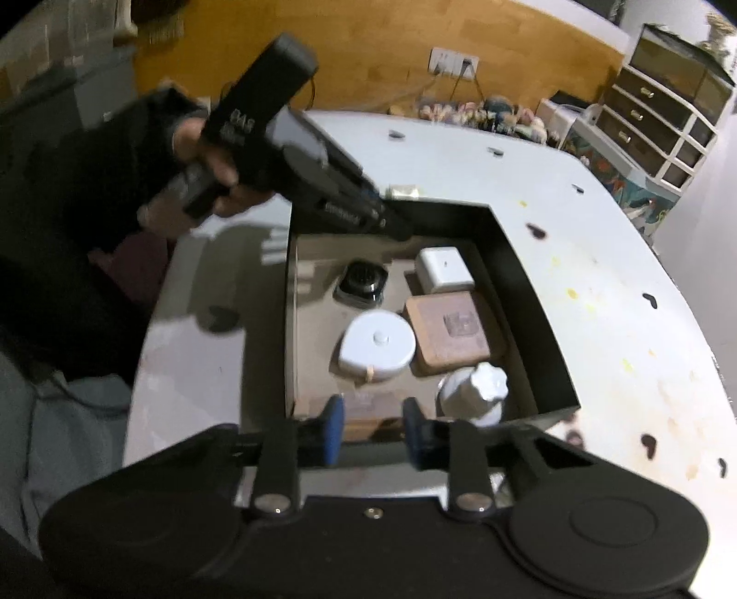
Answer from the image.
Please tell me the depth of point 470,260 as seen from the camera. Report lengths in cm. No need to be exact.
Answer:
around 31cm
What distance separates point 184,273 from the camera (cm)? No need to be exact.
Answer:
around 29cm
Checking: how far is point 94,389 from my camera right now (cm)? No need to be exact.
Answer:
around 25cm
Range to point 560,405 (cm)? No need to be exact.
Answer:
around 20cm
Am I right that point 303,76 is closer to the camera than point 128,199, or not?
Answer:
yes
